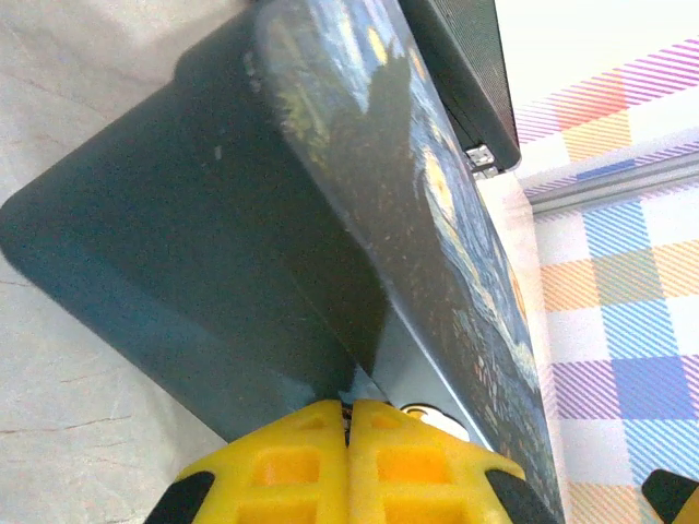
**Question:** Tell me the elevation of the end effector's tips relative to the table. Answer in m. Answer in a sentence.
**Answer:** The drop is 0.067 m.

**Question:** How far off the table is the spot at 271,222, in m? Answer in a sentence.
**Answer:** Its height is 0.078 m.

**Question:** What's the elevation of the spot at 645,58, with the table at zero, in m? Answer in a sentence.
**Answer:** Its height is 0.191 m.

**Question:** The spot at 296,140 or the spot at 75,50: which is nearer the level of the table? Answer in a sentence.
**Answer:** The spot at 75,50 is lower.

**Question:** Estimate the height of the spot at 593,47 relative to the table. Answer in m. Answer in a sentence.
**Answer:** Its height is 0.140 m.

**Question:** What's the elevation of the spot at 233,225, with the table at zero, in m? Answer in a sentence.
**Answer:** It's 0.069 m up.

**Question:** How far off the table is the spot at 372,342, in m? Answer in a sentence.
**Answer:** Its height is 0.082 m.

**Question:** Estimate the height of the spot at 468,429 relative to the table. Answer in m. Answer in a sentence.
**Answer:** Its height is 0.089 m.

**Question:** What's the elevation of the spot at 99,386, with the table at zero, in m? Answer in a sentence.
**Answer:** It's 0.000 m up.

